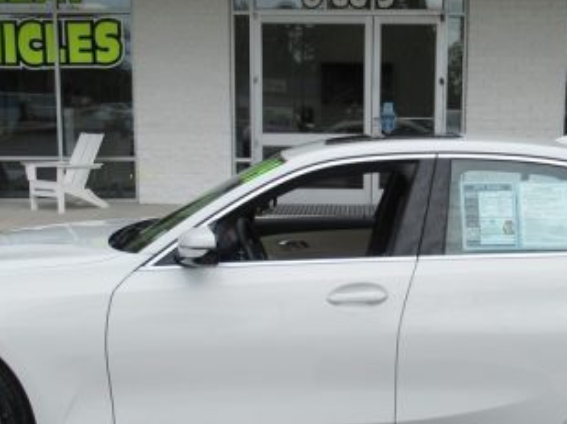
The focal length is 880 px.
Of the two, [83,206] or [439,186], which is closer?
[439,186]

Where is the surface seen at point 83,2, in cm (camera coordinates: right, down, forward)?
(-299, -314, 1364)

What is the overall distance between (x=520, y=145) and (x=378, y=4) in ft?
31.1

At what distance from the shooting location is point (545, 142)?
13.3 ft

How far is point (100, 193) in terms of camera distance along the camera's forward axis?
45.7 ft

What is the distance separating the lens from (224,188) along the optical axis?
13.9 feet

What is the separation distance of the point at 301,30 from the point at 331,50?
1.73ft

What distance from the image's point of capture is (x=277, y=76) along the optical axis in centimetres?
1328

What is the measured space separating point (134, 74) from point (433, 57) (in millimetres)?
4471

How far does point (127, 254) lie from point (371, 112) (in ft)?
31.4

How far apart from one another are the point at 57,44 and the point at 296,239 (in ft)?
32.4

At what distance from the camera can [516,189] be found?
150 inches

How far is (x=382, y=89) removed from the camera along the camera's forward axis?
13073 millimetres

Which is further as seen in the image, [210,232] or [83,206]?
[83,206]

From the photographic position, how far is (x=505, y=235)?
3766mm

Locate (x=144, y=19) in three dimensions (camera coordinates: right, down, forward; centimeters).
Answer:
(-204, -283, 1326)

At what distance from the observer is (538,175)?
12.5 feet

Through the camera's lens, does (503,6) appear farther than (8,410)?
Yes

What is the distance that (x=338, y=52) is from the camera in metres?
13.1

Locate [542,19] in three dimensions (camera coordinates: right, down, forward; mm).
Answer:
(3784, -2816, 12693)

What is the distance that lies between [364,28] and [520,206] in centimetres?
962
